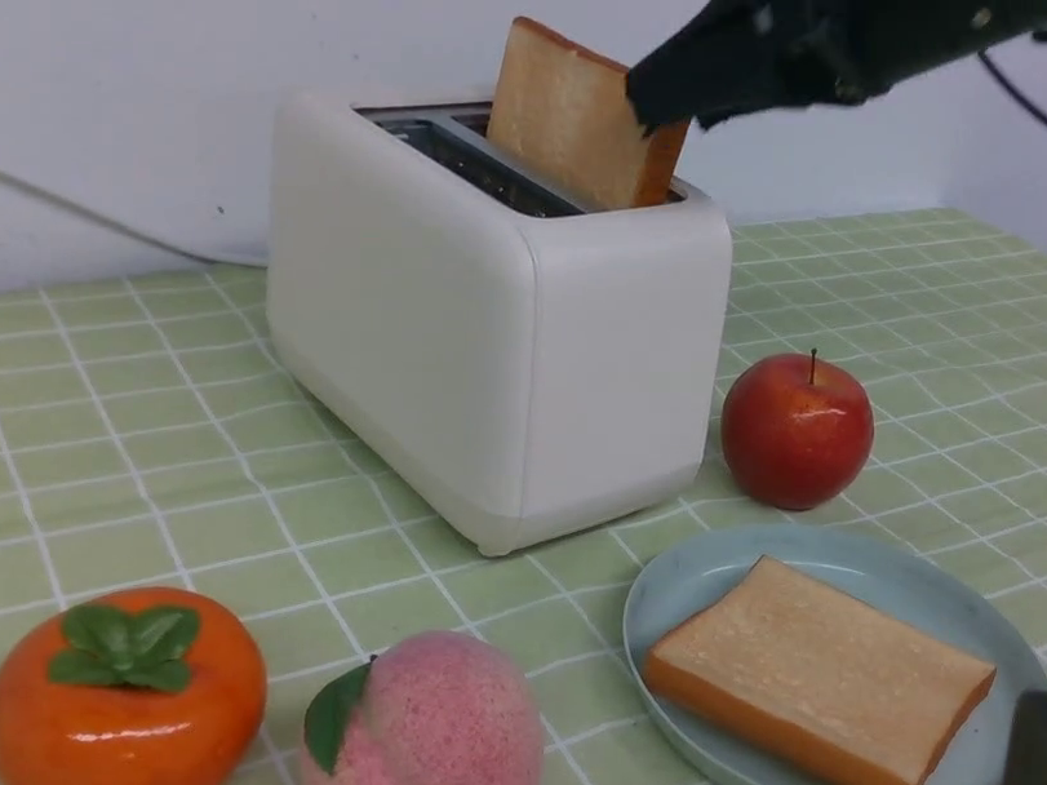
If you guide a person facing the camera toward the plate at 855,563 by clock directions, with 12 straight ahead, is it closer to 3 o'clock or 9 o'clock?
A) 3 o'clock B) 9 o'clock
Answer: B) 9 o'clock
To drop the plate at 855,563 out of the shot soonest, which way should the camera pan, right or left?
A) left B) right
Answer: A) left
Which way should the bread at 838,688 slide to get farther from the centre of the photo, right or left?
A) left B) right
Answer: B) right
